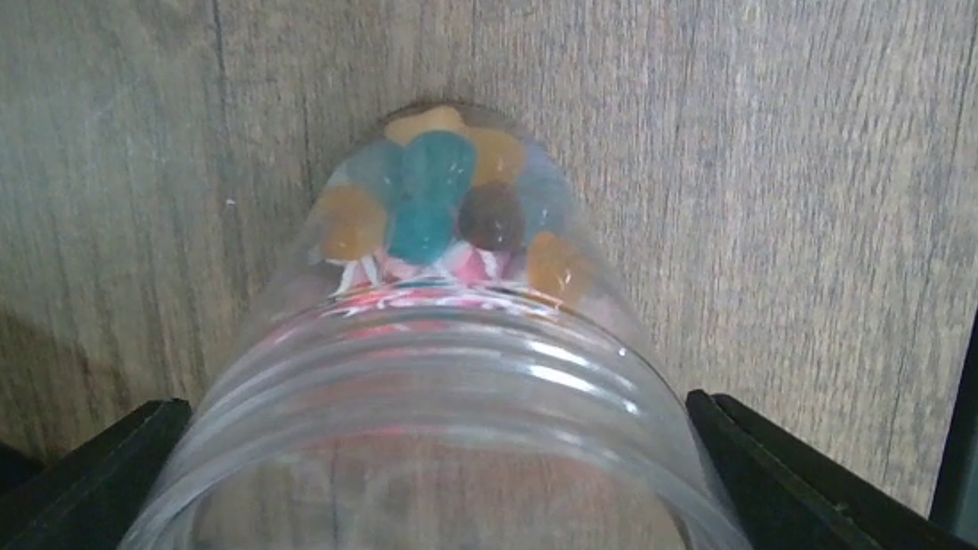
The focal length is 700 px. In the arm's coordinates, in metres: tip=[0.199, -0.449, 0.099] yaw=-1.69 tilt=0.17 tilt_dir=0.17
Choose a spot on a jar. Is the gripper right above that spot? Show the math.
Jar: at (425, 347)
Spot straight below the gripper: (455, 223)
Gap right in the picture ≈ -0.001 m
Gap up in the picture ≈ 0.017 m, ignoring height (the point only appears below the landing spot because of the viewpoint)
Picture right, in the arm's axes = (cos(yaw), sin(yaw)) = (cos(-1.69), sin(-1.69)) = (-0.119, -0.993)
Picture up, in the arm's axes = (-sin(yaw), cos(yaw)) = (0.993, -0.119)
Move = gap right * picture right + gap up * picture up = -0.001 * (-0.119, -0.993) + 0.017 * (0.993, -0.119) = (0.017, -0.001) m
Goal = tip + move = (0.199, -0.449) + (0.017, -0.001) = (0.216, -0.450) m
Distance to move = sqrt(0.017^2 + (-0.001)^2) = 0.017 m
Lined up (within 0.02 m)? 0.017 < 0.02, so yes
